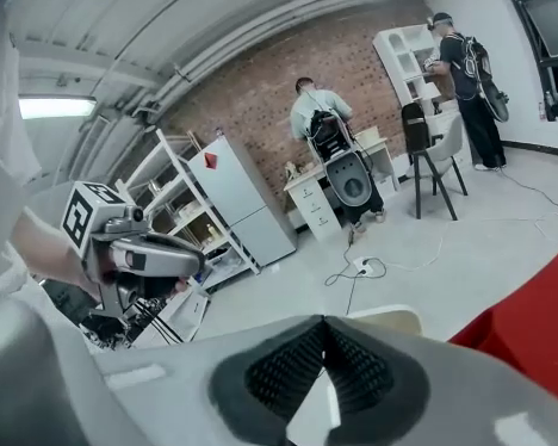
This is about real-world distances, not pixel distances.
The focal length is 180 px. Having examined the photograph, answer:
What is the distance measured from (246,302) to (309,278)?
0.777 m

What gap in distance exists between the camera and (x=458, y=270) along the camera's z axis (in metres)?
0.720

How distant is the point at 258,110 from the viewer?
7.017 ft

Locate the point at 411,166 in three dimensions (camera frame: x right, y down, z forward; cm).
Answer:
(115.8, -52.9, 128.6)

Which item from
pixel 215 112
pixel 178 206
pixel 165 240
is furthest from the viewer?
pixel 178 206

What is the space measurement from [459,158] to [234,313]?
3.093m

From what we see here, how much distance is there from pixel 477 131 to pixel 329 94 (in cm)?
158.5

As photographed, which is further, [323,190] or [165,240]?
[323,190]

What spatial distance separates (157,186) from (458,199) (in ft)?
11.040

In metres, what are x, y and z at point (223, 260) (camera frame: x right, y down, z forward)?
(-0.687, 0.453, 2.216)

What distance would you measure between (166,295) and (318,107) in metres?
1.602

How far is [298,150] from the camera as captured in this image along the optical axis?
2.260 meters

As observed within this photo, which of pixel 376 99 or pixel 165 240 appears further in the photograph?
pixel 376 99

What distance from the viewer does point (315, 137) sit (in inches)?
53.95

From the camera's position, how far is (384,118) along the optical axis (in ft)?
6.222

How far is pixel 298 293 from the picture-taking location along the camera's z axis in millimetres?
1505

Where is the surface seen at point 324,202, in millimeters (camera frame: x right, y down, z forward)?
(496, -233, 1916)

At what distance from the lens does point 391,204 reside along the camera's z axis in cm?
180.1

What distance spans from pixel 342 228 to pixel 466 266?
1385 mm

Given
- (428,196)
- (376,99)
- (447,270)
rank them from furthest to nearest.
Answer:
(376,99), (428,196), (447,270)

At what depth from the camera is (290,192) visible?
1.924m

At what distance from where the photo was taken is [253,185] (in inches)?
75.23
